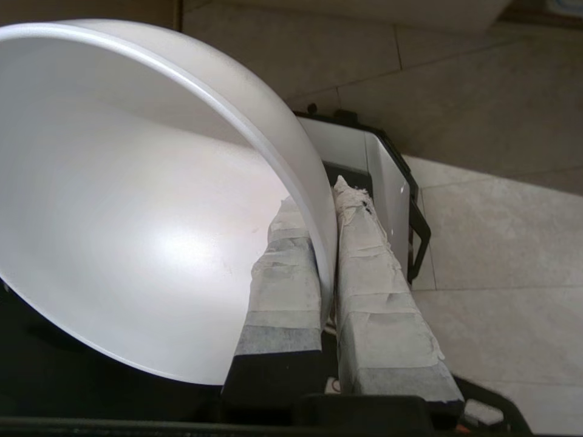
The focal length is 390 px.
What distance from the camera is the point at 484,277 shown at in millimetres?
1154

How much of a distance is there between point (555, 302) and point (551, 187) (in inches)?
13.43

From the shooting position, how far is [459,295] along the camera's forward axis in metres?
1.206

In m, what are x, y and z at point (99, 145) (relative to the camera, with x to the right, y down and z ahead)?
(-0.063, -0.024, 0.128)

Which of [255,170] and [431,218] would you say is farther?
[431,218]

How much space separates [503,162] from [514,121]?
10.5 cm

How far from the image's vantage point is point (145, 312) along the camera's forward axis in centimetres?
14.1

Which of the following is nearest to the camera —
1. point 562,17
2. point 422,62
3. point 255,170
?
point 255,170

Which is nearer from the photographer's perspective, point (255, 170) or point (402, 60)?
point (255, 170)

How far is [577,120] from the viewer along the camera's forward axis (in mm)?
937

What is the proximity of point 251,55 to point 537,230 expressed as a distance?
0.957m

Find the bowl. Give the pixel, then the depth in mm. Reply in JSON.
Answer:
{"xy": [101, 200], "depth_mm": 136}

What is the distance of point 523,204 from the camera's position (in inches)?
40.99

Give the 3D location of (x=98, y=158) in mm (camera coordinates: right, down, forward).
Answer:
(-64, -20, 130)

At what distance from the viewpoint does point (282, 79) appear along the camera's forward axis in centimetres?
117.8

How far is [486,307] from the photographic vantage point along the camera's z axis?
46.66 inches

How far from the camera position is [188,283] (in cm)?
14.6

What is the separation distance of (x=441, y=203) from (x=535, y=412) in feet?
2.501
